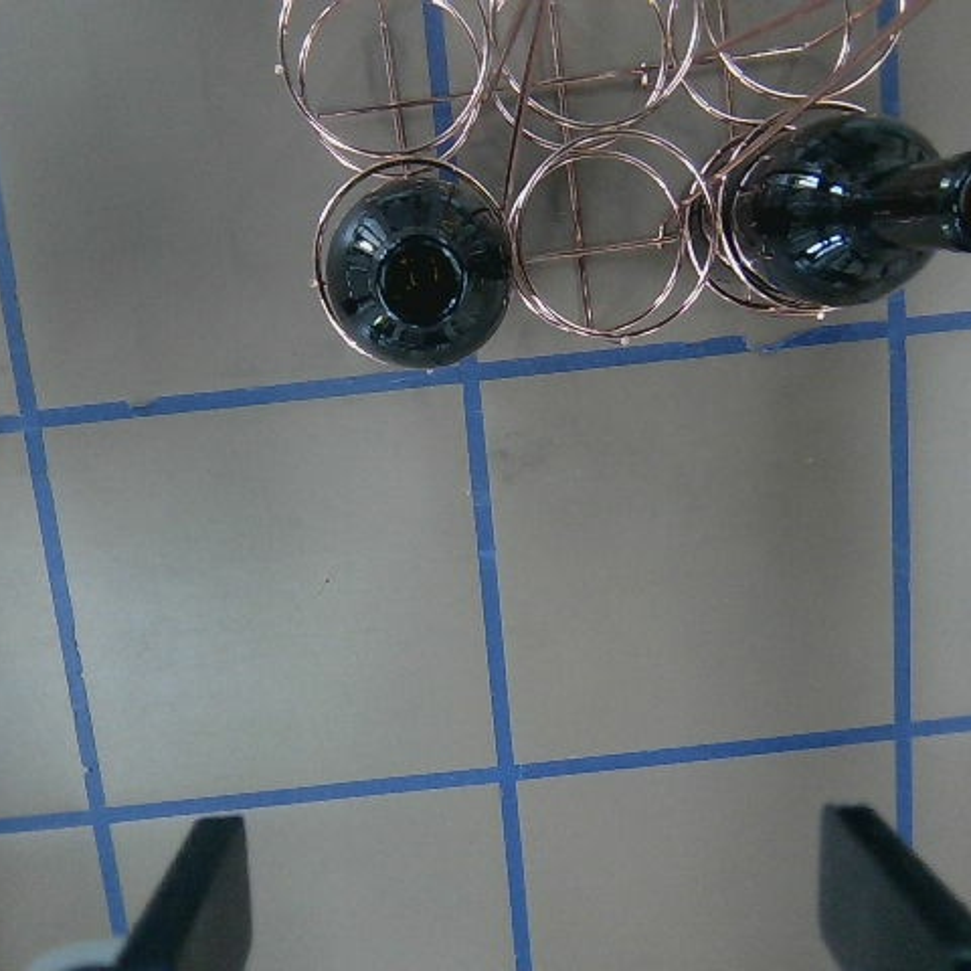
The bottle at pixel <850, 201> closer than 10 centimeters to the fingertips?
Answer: Nope.
